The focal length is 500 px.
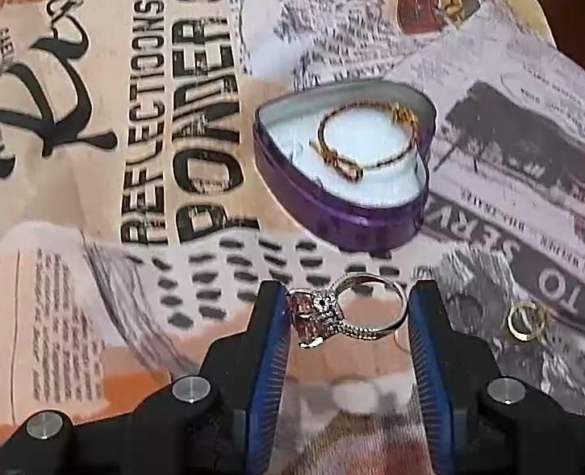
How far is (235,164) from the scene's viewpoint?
0.900 ft

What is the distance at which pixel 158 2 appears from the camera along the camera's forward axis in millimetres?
330

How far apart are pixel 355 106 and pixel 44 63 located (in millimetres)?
202

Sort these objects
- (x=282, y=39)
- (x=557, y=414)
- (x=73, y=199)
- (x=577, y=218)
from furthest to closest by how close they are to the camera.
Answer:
(x=282, y=39) > (x=577, y=218) > (x=73, y=199) > (x=557, y=414)

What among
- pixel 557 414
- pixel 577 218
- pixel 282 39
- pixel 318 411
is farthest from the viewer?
pixel 282 39

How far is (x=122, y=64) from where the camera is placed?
303 millimetres

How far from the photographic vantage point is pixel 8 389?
0.153 meters

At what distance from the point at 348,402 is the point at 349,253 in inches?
3.19

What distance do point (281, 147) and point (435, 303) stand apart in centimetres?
16.2

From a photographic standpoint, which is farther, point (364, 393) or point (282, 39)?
point (282, 39)

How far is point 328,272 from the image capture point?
0.236m

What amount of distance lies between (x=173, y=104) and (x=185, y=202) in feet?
0.245

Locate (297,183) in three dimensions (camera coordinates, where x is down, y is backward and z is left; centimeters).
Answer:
(-2.6, -23.8, -0.2)

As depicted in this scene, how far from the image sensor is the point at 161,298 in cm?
20.8

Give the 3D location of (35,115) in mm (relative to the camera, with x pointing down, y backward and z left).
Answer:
(-65, -255, 152)

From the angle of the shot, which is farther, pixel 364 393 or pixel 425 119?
pixel 425 119

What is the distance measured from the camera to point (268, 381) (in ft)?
0.301

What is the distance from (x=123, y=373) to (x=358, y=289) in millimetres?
114

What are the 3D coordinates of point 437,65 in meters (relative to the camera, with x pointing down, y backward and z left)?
(-0.124, -0.333, -0.104)

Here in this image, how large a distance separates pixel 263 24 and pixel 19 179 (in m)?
0.200

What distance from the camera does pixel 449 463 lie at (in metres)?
0.072

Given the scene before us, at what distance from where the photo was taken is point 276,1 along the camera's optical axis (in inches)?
13.65

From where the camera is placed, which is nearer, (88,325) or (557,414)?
(557,414)
